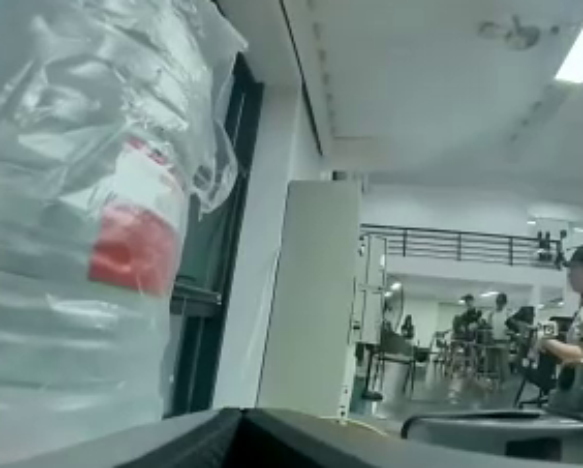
**Question:** Of the point at (447, 94) and the point at (362, 131), which lies nearer to the camera? Return JSON.
**Answer:** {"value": "point at (447, 94)"}

**Question:** The point at (319, 174) — depth? Report lengths in m. Return JSON.
**Answer:** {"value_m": 3.22}

**Question:** The point at (472, 214) vs the point at (344, 386): how much deeper into the scene is the first? Report lengths in m. Return JSON.
**Answer:** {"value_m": 4.08}

**Question:** Q: distance between the point at (319, 174) and the point at (455, 247)? Report lengths in m. Return JSON.
**Answer:** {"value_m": 3.89}

**Question:** Is it the point at (455, 247) or the point at (284, 170) that's farther from the camera? Return JSON.
**Answer:** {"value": "point at (455, 247)"}

